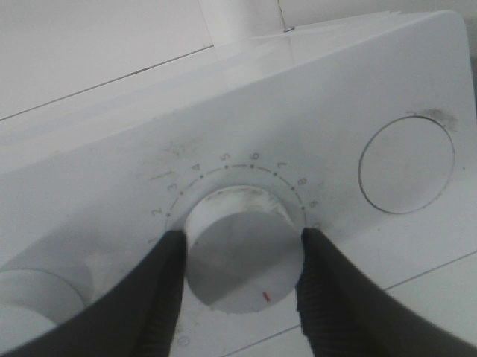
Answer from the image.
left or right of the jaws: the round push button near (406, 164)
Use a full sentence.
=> The lateral correction needed for the round push button near (406, 164) is to the right.
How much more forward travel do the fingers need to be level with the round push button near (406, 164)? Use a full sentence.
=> Only counting the approach direction, the round push button near (406, 164) is forward of the fingertip plane by 0.8in.
